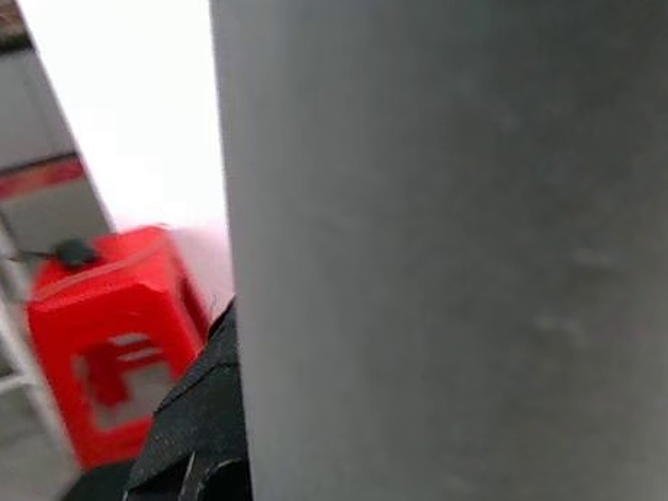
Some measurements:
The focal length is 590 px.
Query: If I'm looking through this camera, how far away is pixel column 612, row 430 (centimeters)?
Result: I'd say 5.1 cm.
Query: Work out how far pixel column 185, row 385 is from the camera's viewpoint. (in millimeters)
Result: It's about 77 mm away.
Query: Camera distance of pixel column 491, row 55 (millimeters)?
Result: 38 mm or so.
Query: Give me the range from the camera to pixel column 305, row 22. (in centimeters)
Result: About 4.0 cm from the camera.
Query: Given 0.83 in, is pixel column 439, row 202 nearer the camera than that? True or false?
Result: false
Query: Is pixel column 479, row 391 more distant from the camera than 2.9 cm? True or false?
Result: true
